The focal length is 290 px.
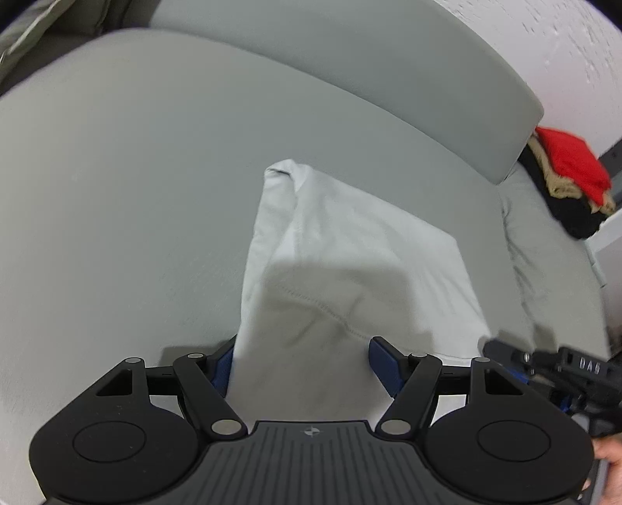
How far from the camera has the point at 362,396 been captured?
0.160 meters

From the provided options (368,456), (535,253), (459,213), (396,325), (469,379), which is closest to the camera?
(368,456)

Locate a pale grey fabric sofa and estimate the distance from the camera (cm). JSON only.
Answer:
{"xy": [117, 194], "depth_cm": 16.0}

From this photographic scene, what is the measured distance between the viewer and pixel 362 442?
55 mm

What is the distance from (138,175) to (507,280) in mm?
439

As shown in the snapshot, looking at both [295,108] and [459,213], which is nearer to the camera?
[295,108]

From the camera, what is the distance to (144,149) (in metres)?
0.186

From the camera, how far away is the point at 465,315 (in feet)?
0.814

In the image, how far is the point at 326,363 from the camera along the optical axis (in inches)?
6.35

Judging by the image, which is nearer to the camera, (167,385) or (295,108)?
(167,385)

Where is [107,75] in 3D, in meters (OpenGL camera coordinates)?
(-0.238, 0.230, -0.207)

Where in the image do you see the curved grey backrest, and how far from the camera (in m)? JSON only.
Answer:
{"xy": [350, 70], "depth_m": 0.386}

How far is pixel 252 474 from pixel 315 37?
51.9cm

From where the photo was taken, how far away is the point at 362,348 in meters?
0.174

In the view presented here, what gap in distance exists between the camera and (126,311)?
0.134 metres

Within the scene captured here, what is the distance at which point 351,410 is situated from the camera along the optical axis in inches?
6.06

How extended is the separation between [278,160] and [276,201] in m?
0.053

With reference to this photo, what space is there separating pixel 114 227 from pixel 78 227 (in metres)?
0.027

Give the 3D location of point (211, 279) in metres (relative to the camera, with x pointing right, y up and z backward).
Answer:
(-0.061, -0.003, -0.165)
